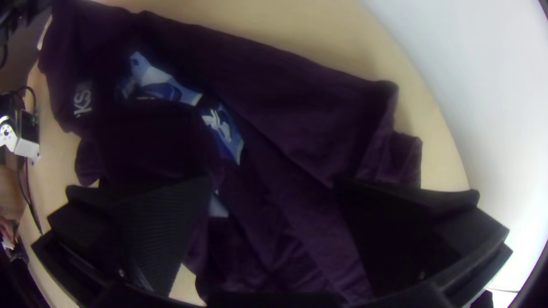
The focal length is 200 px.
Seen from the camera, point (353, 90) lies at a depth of 0.202 m.
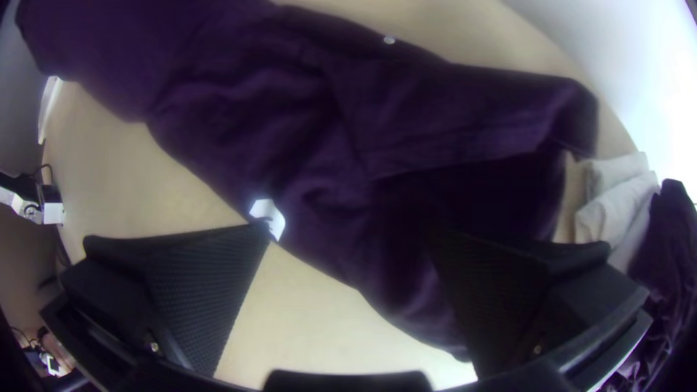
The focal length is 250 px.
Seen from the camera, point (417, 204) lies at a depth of 0.157 m.
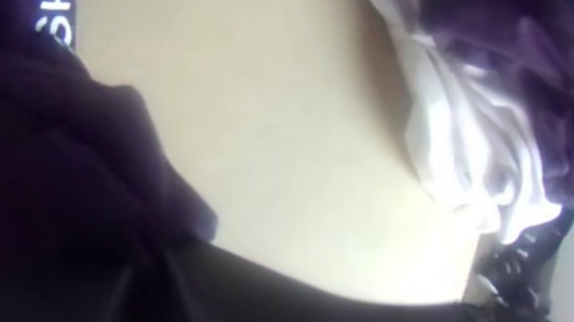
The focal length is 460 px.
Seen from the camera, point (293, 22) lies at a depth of 0.345 m.
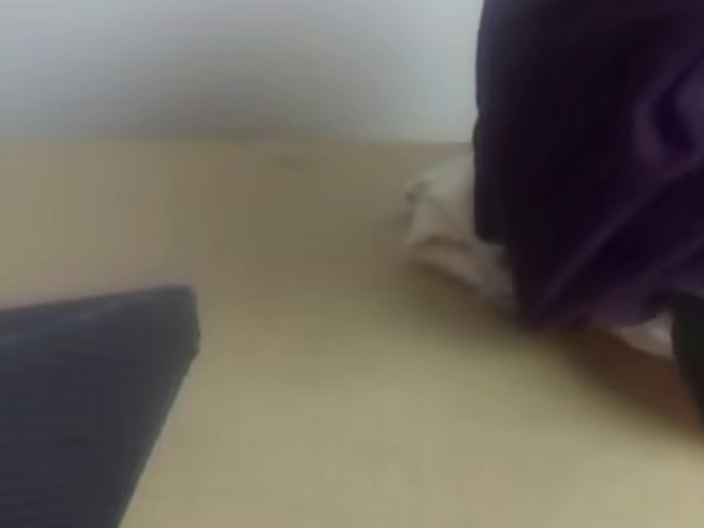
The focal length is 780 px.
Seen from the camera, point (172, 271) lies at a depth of 0.405 m.
